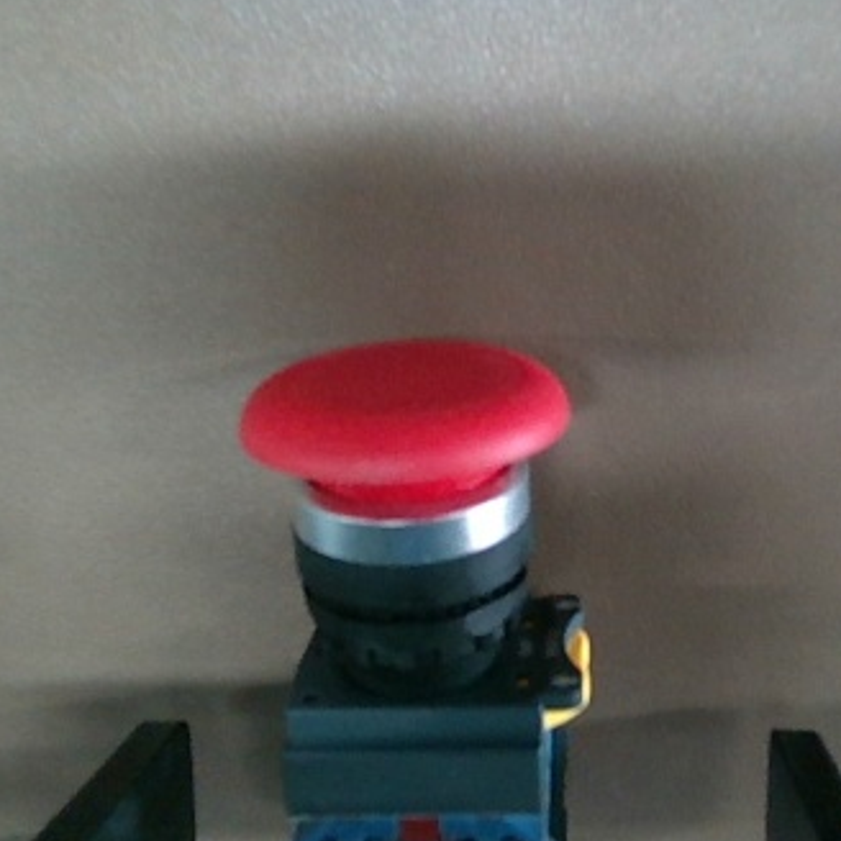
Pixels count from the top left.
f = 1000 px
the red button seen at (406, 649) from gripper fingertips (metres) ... 0.05
